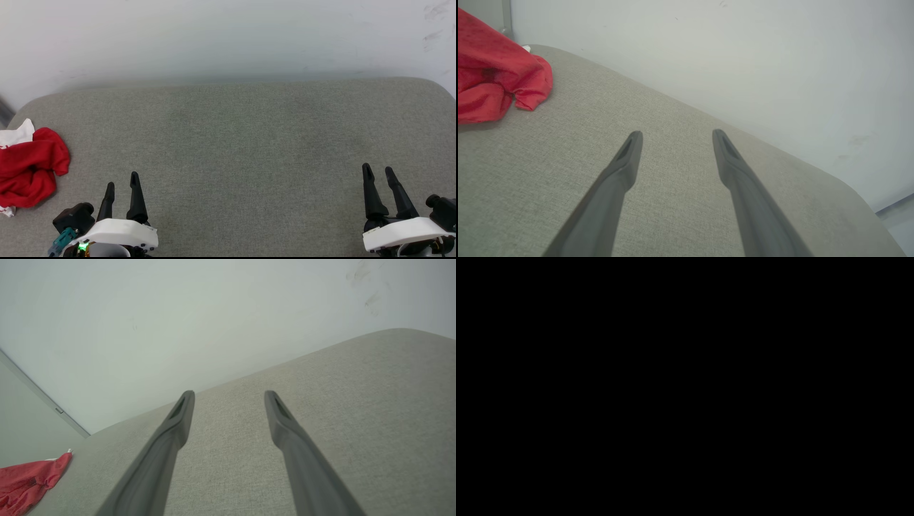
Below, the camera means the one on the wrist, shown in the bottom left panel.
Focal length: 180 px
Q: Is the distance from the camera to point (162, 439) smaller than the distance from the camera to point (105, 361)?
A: Yes.
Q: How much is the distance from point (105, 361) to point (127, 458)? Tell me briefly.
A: In the real scene, point (105, 361) and point (127, 458) are separated by 20.3 in, point to point.
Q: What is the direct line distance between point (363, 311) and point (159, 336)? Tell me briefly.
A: The distance separating point (363, 311) and point (159, 336) is roughly 27.4 in.
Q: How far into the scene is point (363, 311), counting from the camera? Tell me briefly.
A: In this image, the depth of point (363, 311) is roughly 20.9 in.
